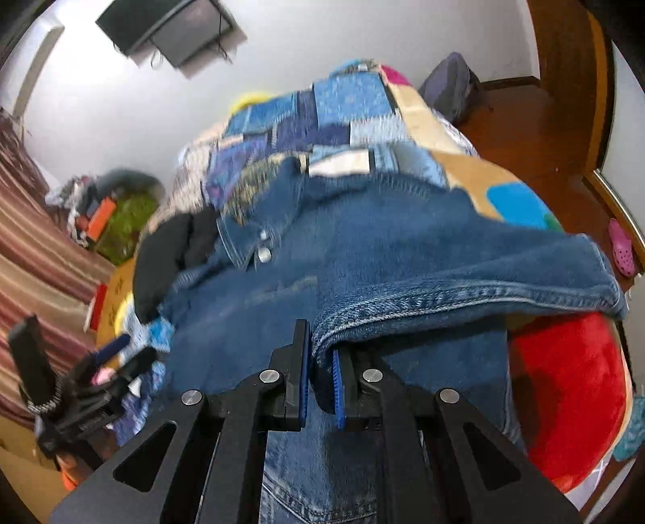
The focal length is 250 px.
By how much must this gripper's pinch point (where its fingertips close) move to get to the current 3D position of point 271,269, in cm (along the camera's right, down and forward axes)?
(-5.1, -3.3, 15.7)

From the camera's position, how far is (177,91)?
1.012 metres

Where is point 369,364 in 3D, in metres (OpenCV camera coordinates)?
(0.019, 0.035, 0.082)

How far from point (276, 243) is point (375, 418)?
0.904 ft

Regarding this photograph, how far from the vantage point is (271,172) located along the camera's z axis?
387 mm

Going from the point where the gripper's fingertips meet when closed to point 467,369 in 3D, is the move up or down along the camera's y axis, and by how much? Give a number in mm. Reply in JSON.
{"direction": "down", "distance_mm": 19}

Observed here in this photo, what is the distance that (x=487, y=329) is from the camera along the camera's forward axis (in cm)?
11.5

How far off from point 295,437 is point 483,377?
118 millimetres

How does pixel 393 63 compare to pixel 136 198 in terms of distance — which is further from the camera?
pixel 136 198

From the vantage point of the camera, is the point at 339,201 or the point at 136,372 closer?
the point at 136,372

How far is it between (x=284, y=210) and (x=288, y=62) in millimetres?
1258

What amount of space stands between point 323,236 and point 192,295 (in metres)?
0.240

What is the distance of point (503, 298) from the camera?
9.2cm

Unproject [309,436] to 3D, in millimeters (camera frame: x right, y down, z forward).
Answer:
(-3, 104, 127)

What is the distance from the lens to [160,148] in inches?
50.82

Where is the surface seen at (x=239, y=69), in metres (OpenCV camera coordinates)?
(-0.412, -1.083, 1.001)

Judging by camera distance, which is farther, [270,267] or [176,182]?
[176,182]

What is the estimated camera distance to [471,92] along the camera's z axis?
906 millimetres

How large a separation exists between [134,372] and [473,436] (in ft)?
0.727

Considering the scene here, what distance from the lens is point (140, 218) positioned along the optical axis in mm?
1414

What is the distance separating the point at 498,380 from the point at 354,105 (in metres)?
0.643

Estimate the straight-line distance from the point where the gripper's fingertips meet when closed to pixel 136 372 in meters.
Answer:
0.158

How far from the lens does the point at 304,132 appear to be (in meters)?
0.547

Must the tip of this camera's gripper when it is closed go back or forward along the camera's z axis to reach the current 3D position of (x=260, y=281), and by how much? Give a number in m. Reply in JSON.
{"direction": "forward", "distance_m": 0.155}

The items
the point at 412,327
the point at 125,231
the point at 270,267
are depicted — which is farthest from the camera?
the point at 125,231

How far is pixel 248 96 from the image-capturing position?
3.766 ft

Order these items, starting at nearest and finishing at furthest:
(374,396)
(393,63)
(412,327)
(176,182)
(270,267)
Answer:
(374,396) → (412,327) → (270,267) → (176,182) → (393,63)
